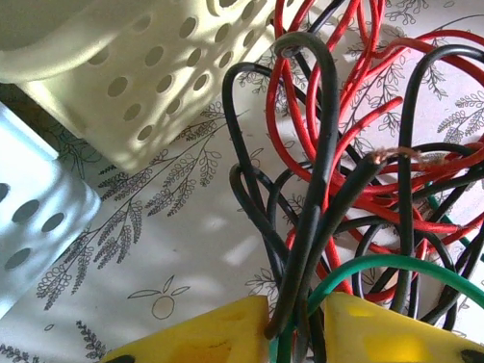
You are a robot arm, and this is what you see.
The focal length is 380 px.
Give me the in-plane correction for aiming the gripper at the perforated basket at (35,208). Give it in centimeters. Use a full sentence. To center the perforated basket at (35,208) on the tool axis, the gripper moves 7.8 centimeters to the left and 1.5 centimeters up.
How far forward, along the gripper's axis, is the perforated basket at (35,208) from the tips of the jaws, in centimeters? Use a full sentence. Depth-wise, along the approach, the perforated basket at (35,208) lies in front of the fingers by 2.6 centimeters.
